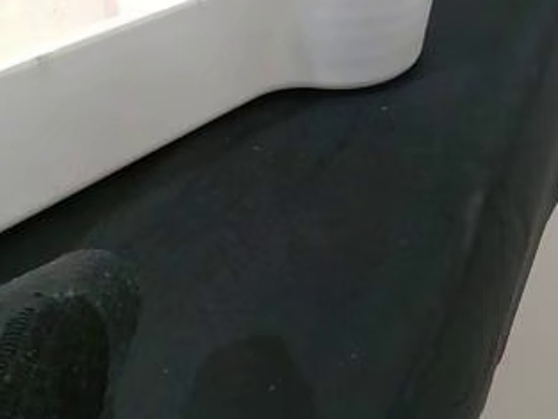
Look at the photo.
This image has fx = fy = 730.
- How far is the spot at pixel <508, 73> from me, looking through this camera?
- roughly 23 centimeters
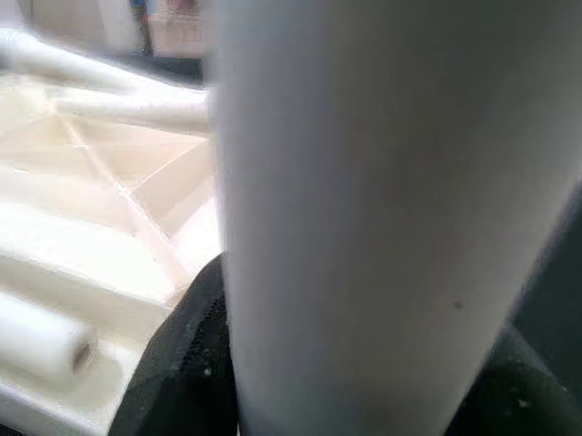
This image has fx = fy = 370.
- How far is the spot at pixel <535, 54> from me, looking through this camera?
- roughly 4 centimeters
